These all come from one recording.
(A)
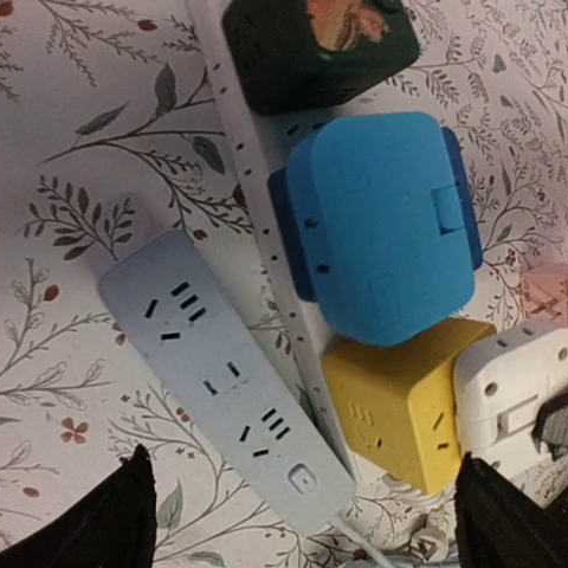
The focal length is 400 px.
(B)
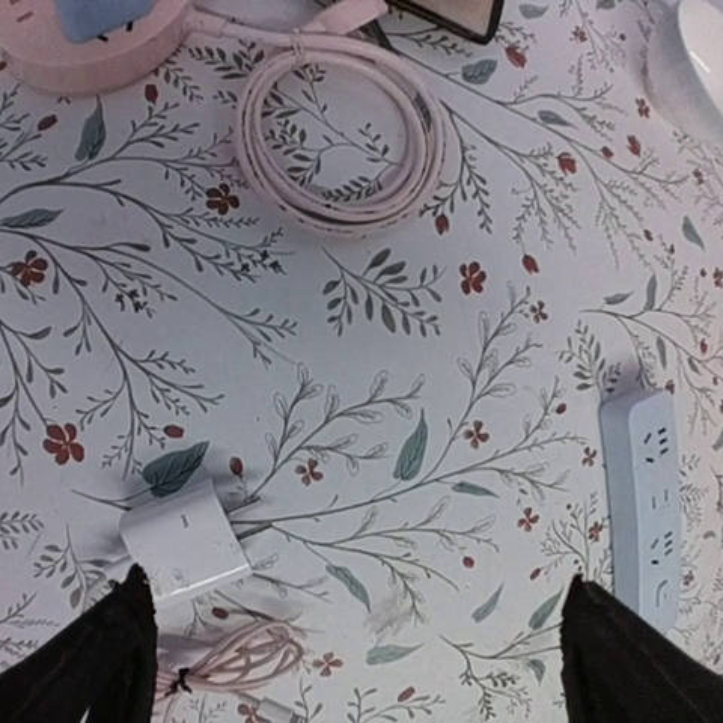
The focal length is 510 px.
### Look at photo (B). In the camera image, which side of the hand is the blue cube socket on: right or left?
left

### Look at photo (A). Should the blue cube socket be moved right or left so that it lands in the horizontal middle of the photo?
left

